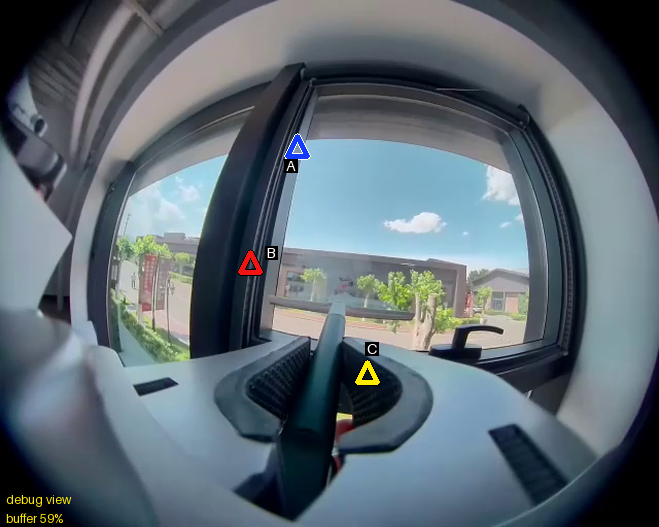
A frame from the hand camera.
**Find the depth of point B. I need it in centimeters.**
Looking through the camera, point B is about 26.0 centimetres away.

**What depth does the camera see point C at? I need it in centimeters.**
Point C lies at roughly 5.8 centimetres from the camera.

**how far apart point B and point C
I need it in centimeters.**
The distance from point B to point C is 25.6 centimetres.

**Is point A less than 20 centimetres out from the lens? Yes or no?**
No

